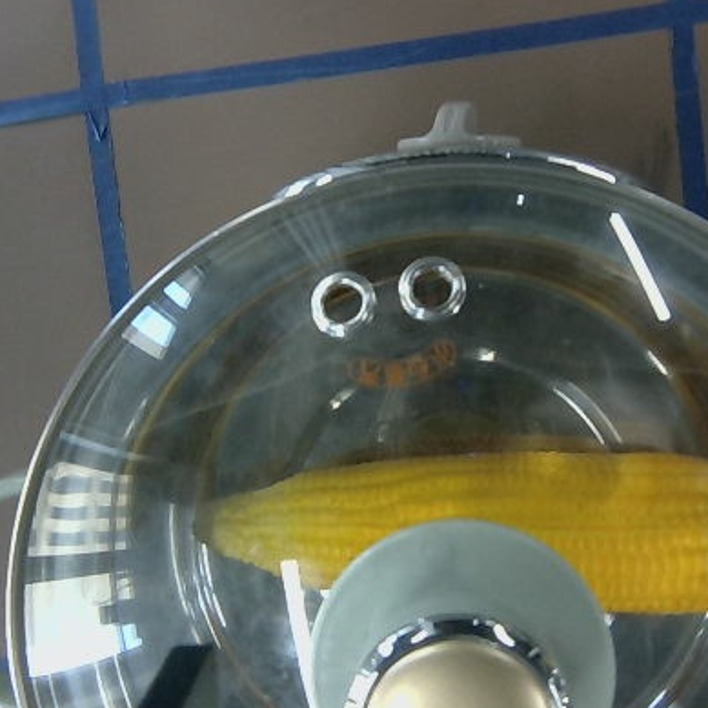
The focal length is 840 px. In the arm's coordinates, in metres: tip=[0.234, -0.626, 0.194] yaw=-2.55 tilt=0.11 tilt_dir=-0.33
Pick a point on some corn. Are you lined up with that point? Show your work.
Corn: pixel (641, 519)
Where the gripper would land: (468, 656)
Error right in the image ≈ 0.053 m
Error up in the image ≈ 0.005 m
Image right, in the arm's axes = (cos(yaw), sin(yaw)) = (cos(-2.55), sin(-2.55)) = (-0.830, -0.558)
Image up, in the arm's axes = (-sin(yaw), cos(yaw)) = (0.558, -0.830)
Move = error right * image right + error up * image up = 0.053 * (-0.830, -0.558) + 0.005 * (0.558, -0.830) = (-0.041, -0.034) m
Goal = tip + move = (0.234, -0.626) + (-0.041, -0.034) = (0.193, -0.660) m
Length of the move = sqrt((-0.041)^2 + (-0.034)^2) = 0.053 m
Lined up (within 0.02 m)? 0.053 >= 0.02, so no
